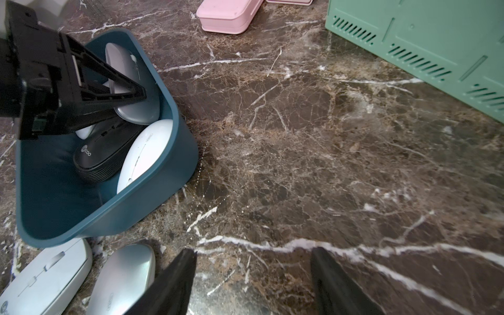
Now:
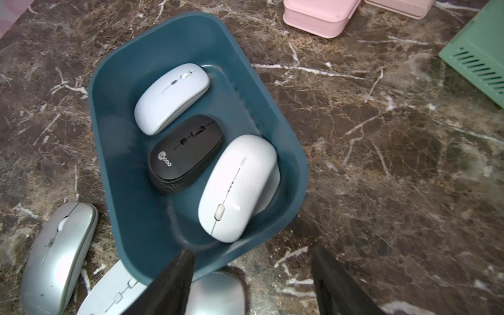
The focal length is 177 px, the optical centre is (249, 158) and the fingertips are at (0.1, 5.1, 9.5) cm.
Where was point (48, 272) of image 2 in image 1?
out of view
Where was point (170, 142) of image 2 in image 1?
[93, 137]
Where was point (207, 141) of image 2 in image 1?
[127, 132]
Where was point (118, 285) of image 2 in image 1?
[35, 271]
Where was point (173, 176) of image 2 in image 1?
[94, 164]
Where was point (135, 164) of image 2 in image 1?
[67, 168]
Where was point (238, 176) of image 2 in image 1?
[144, 150]
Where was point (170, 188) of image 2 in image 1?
[93, 176]
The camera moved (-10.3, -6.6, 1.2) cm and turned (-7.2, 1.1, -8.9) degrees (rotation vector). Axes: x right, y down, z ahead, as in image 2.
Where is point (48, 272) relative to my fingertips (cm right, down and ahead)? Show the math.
Same point in image 1: out of view, so can't triangulate
Depth ≈ 18.5 cm
Right of the camera ≈ -21.2 cm
Down from the camera ≈ 11.2 cm
Offset = (right, down, depth) - fingertips = (-21.2, 11.2, 18.5) - (0.1, 5.1, 9.5) = (-21.3, 6.1, 9.0) cm
Would the fingertips close on that exact spot? no
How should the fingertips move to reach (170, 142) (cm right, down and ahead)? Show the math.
Same point in image 1: (93, 137)
Lens distortion: small
With the camera's turn undone = (93, 137) rotated by (7.2, -1.1, 8.9) degrees = (89, 88)
Disparity in x = 89 - 170 = -81 px
Pixels from centre = 89 - 249 = -160 px
Depth = (focal length · move right - pixels from centre · move ahead) / disparity = (177 · (-10.3) - (-160) · 1.2) / (-81) = (-1823.1 - (-192)) / (-81) = -1631.1 / (-81) = 20.1 cm
Right of the camera ≈ -9.0 cm
Down from the camera ≈ -1.6 cm
Offset = (right, down, depth) - fingertips = (-9.0, -1.6, 20.1) - (0.1, 5.1, 9.5) = (-9.1, -6.7, 10.6) cm
Would the fingertips close on that exact spot? no
